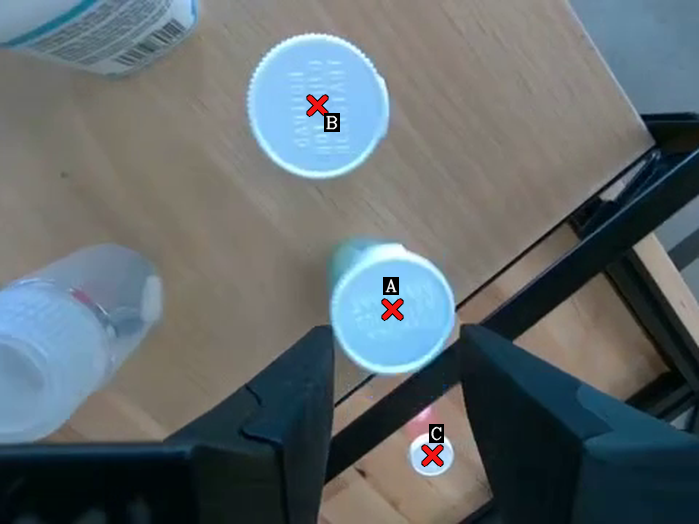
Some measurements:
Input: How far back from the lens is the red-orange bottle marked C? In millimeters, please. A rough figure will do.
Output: 289 millimeters
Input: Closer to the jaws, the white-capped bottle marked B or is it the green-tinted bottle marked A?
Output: the green-tinted bottle
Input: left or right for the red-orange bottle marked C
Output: right
